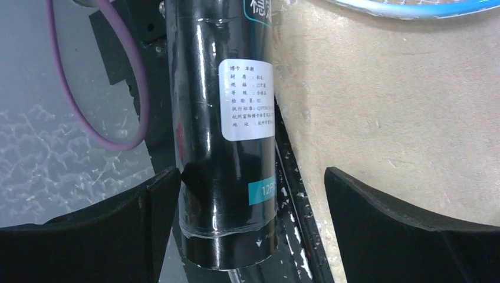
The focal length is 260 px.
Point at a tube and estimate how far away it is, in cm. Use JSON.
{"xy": [219, 38], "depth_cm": 12.7}
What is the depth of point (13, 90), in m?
0.268
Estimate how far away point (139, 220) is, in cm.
9.7
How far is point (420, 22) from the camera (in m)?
0.163
